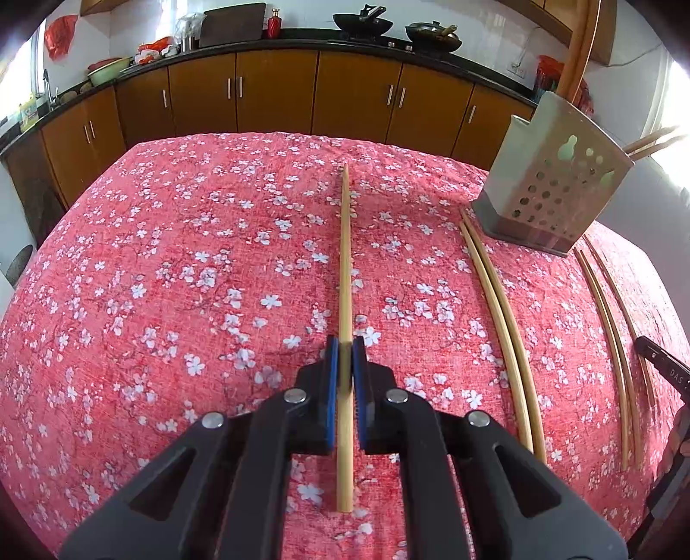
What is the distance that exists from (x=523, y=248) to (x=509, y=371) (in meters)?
0.143

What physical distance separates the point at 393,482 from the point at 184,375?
4.39 inches

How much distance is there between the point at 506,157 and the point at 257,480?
0.854 ft

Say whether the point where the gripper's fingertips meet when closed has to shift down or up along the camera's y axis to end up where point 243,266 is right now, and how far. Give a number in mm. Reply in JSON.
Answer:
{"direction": "up", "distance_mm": 44}

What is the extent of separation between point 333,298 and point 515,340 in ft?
0.394

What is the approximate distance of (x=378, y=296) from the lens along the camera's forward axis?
6.13 inches

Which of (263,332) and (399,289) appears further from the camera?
(399,289)

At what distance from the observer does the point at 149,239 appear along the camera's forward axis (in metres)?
0.159

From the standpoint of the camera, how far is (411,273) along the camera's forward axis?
6.76 inches

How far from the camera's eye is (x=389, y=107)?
3.501ft

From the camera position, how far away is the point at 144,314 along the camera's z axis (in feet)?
0.406

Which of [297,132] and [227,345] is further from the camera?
[297,132]

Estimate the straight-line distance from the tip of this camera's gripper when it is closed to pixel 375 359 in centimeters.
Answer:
1.7

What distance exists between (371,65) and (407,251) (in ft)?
3.900

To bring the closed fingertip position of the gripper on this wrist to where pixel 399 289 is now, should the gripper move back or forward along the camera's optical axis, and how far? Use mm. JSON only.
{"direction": "forward", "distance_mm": 31}

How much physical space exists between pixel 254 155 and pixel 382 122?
1.135m

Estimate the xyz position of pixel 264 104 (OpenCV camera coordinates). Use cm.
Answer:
(-38.0, -84.8, 102.0)

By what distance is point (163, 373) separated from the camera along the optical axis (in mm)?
106

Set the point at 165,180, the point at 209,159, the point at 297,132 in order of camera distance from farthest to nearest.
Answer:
the point at 297,132 → the point at 209,159 → the point at 165,180

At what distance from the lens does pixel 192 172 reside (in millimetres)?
220

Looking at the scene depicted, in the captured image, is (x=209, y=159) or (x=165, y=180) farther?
(x=209, y=159)

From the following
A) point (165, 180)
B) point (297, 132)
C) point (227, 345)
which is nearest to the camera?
point (227, 345)

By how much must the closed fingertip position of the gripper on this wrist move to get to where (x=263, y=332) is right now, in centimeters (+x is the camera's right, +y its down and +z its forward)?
(-4.1, -0.8, 0.1)

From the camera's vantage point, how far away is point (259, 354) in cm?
12.3

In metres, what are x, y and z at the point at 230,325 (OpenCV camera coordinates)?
(-0.060, 0.024, 0.130)

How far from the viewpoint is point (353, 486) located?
8.9 centimetres

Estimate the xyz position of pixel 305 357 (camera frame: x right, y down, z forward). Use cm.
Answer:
(-1.9, 3.8, 12.7)
